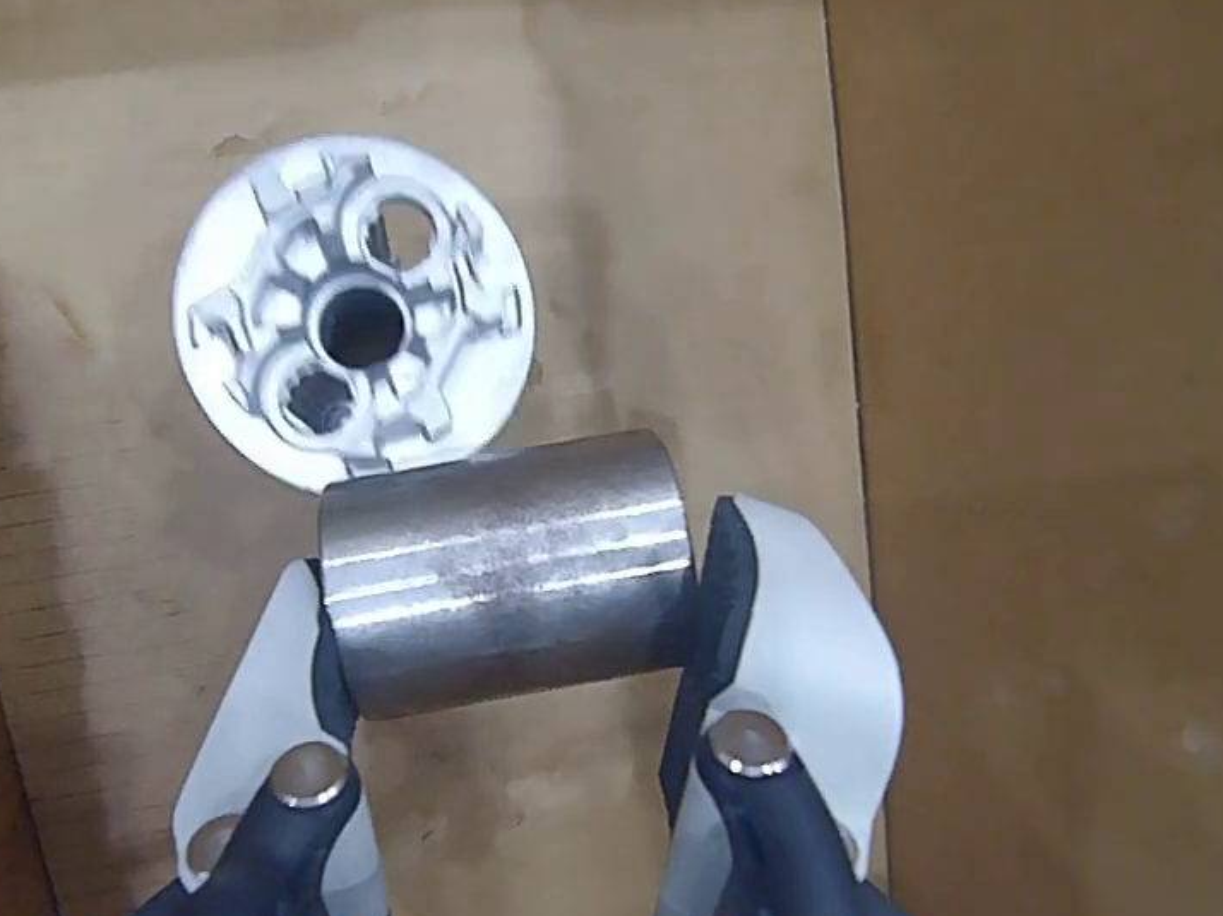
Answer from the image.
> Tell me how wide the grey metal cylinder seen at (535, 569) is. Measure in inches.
1.3
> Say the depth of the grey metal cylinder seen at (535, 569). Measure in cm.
11.1
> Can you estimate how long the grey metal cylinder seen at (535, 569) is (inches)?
1.9
